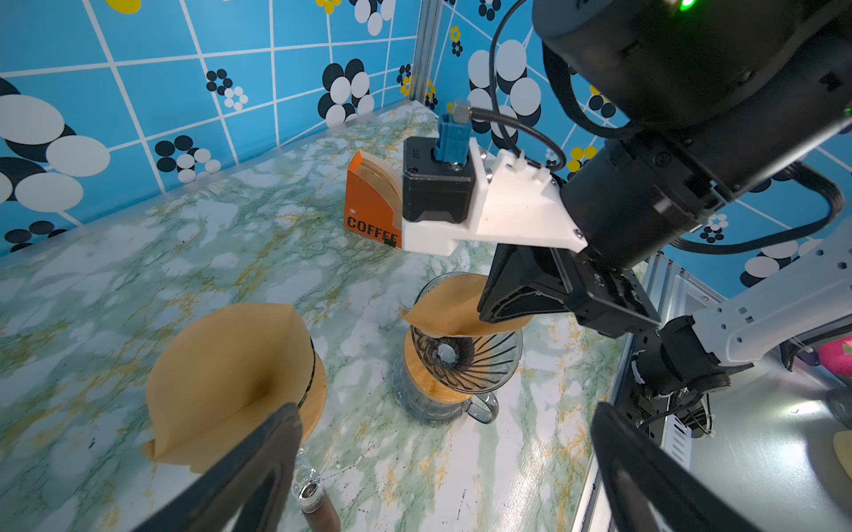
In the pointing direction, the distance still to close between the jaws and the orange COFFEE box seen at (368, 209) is 38.9 centimeters.
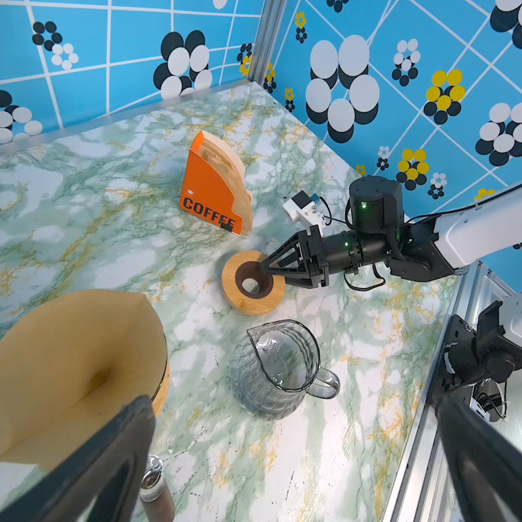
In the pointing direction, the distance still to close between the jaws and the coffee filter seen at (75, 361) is 9.7 centimeters.
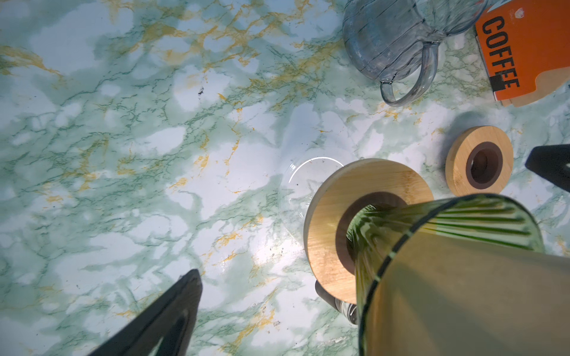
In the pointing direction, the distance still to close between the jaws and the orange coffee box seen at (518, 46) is 20.6 centimeters.
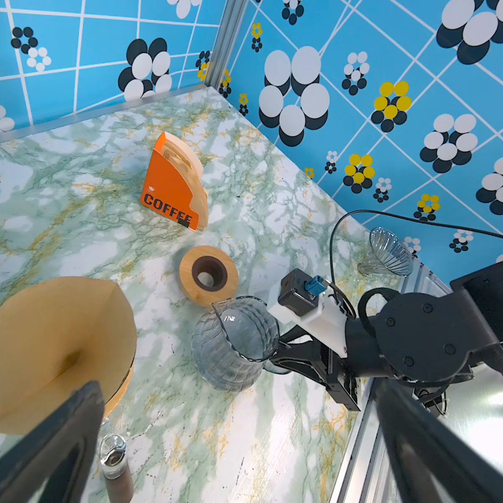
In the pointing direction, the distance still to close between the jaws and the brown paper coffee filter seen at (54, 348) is 10.5 centimeters.
